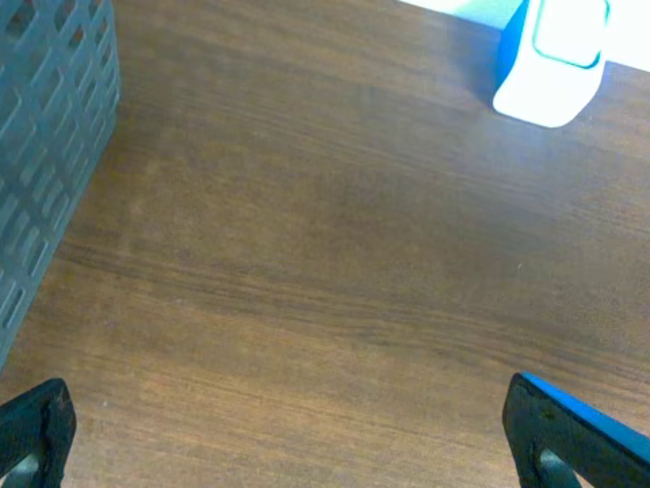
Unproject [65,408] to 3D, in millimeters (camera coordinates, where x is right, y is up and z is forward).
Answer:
(-55, -35, 89)

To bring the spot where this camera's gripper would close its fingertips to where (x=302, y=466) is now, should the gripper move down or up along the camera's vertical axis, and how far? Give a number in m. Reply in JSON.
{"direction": "down", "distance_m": 0.132}

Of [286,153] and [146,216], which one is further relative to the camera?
[286,153]

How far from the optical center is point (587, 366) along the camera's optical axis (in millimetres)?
407

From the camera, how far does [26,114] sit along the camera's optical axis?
0.223 meters

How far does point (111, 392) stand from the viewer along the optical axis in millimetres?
315

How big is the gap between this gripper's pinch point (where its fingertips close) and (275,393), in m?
0.261

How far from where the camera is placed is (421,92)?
1.625 ft

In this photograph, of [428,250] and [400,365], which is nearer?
[400,365]

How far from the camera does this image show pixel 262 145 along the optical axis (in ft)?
1.397

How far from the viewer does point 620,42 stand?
56.4cm

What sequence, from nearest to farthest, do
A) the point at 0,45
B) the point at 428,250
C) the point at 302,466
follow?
the point at 0,45
the point at 302,466
the point at 428,250

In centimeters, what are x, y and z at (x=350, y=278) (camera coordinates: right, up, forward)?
(2.1, -3.0, 39.1)

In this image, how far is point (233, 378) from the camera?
1.109 ft

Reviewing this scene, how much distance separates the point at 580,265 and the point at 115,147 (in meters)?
0.461

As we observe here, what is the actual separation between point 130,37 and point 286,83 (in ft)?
0.559

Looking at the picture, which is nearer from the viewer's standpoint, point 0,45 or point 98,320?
point 0,45

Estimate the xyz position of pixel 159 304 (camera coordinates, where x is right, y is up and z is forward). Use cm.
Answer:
(-13.5, -4.9, 34.7)

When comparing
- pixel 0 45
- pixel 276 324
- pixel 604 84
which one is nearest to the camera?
pixel 0 45

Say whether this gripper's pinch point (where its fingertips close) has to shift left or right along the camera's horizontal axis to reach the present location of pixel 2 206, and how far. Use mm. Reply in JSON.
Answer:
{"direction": "left", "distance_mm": 169}

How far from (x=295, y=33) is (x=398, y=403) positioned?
0.400 metres

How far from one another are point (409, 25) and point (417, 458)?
0.470 metres

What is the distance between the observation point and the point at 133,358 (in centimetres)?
32.7

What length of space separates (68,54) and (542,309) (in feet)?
1.405

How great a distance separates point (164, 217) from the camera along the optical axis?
37.6cm

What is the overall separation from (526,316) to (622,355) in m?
0.095

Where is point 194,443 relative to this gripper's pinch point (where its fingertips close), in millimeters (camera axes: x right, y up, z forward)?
(-88, -113, 220)
